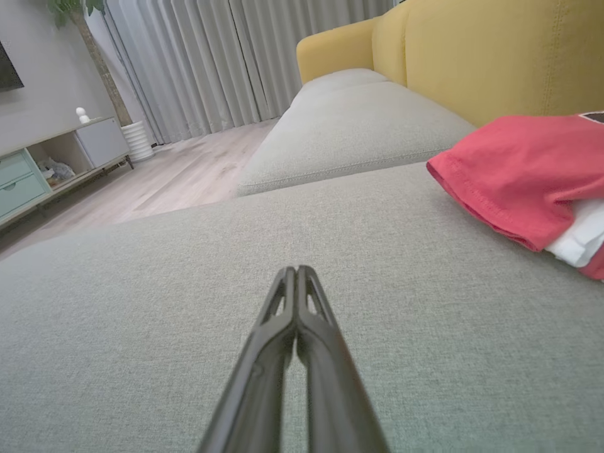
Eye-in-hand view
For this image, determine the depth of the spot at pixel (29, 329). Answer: Approximately 28cm.
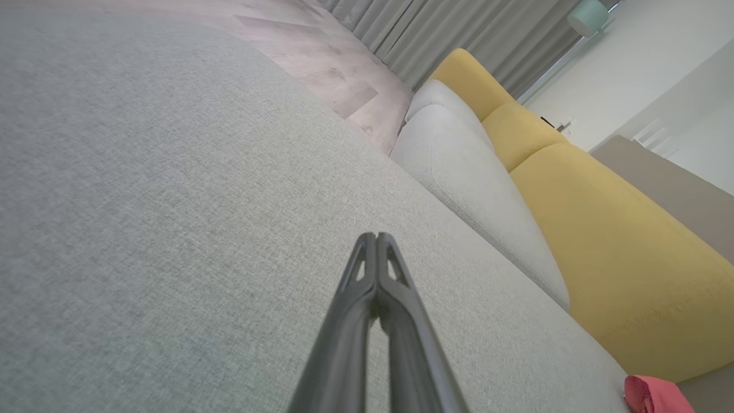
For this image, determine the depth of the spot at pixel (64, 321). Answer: Approximately 11cm.
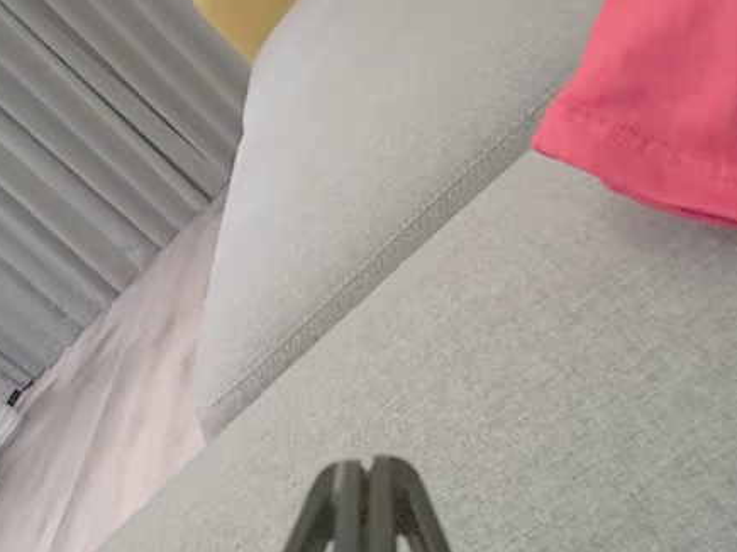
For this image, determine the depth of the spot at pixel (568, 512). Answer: Approximately 21cm.
